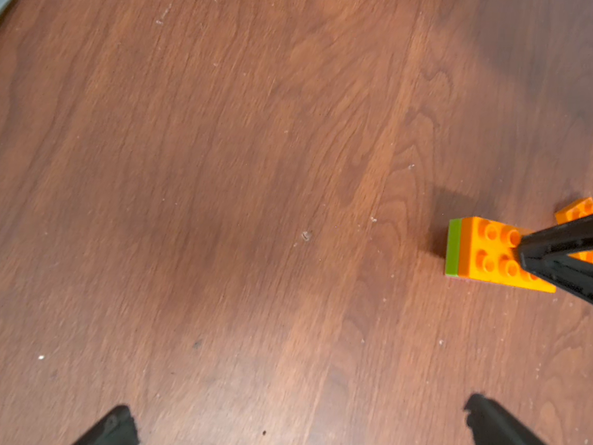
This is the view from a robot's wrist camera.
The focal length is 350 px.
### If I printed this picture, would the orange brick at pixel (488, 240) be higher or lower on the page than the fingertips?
The orange brick at pixel (488, 240) is higher in the picture.

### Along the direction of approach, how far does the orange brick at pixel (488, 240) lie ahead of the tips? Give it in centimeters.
It's 10.8 cm.

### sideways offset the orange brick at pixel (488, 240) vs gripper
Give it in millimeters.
Roughly 103 mm to the right for the orange brick at pixel (488, 240).

